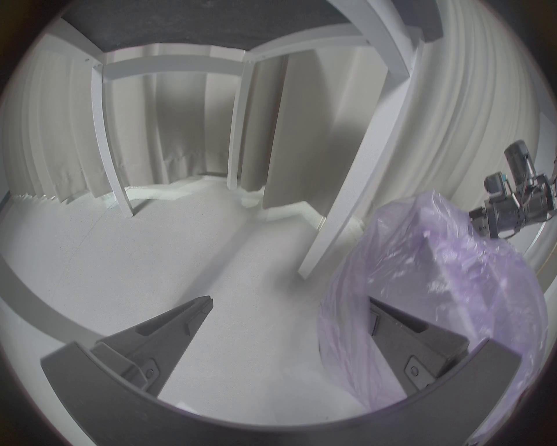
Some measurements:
Checking: how far is the spot at pixel (344, 197) from my camera right now? [cm] A rough figure will do. Write numbers in words. -> eighteen centimetres
How far away does the spot at pixel (238, 93) sit from the point where this was shot? [cm] A rough figure will do. Write numbers in words. -> thirty centimetres
closest to cam between the spot at pixel (261, 339) and the spot at pixel (216, 215)? -> the spot at pixel (261, 339)
How far is the spot at pixel (299, 191) beyond the spot at pixel (355, 140) as seen from the camera? [cm] A rough figure will do. Write numbers in words. -> thirteen centimetres
